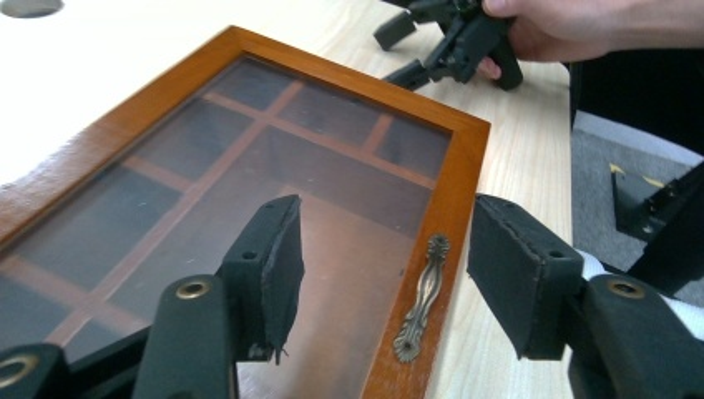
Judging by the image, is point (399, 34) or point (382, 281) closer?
point (382, 281)

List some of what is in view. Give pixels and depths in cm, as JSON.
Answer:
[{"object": "small brass handle", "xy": [422, 298], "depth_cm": 15.6}]

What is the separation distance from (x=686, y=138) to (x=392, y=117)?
1.582m

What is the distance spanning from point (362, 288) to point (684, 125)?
1.618 metres

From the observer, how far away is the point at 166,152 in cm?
19.0

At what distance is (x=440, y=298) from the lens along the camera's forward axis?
0.159 m

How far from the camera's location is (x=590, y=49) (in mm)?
326

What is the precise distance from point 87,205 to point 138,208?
2.1 centimetres

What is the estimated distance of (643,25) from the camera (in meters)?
0.296

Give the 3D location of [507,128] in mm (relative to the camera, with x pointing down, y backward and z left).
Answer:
(-68, -343, -148)

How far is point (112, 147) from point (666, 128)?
5.569 ft

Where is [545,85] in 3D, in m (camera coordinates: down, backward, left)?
(-0.129, -0.404, -0.218)

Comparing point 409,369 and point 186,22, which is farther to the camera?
point 186,22

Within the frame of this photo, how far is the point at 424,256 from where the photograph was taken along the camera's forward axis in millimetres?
172

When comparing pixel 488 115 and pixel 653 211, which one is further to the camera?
pixel 653 211

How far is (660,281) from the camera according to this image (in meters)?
0.458

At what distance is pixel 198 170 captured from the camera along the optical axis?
0.188 meters

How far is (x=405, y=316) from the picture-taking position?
0.494ft
